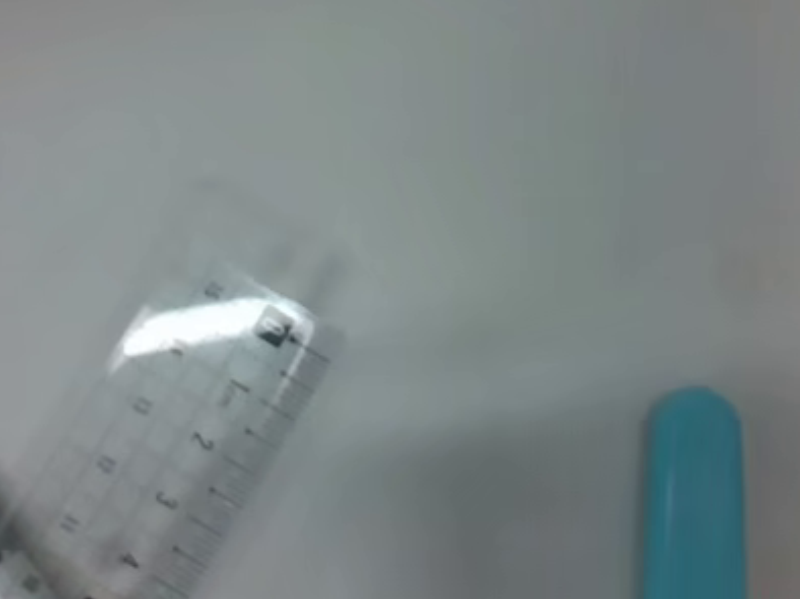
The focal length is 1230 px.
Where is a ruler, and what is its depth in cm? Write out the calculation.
Pixel: (165, 451)
Endpoints: (30, 488), (196, 590)
Apparent size = √((196 − 30)² + (590 − 488)²) = 195 px
True size ≈ 2.9 cm
Depth = focal length × true size / apparent size = 1230 × 2.9 / 195 = 18.3 cm
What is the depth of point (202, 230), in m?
0.201
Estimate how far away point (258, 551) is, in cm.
19.2
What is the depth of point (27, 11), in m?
0.206
